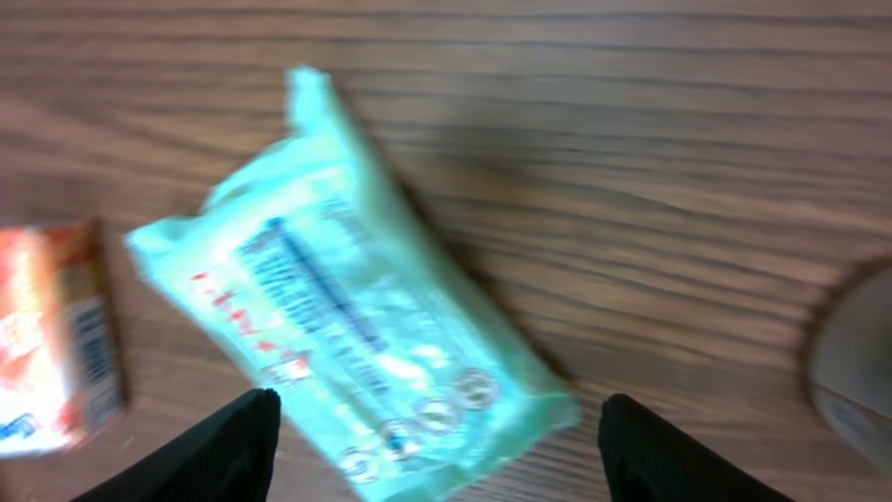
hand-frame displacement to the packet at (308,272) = 38 millimetres left; 12 millimetres up; 41 millimetres forward.
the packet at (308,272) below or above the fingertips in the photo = Above.
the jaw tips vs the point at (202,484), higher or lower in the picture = Higher.
